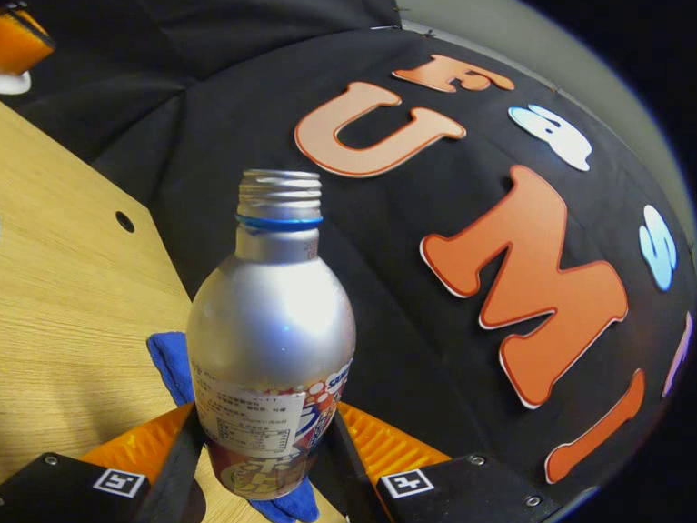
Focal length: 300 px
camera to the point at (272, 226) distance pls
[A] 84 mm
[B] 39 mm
A
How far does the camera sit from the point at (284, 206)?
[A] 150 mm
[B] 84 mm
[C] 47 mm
B
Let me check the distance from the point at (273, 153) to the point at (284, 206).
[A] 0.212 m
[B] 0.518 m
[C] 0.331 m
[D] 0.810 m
B
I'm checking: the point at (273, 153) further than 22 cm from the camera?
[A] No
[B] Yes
B
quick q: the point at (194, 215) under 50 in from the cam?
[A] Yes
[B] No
A
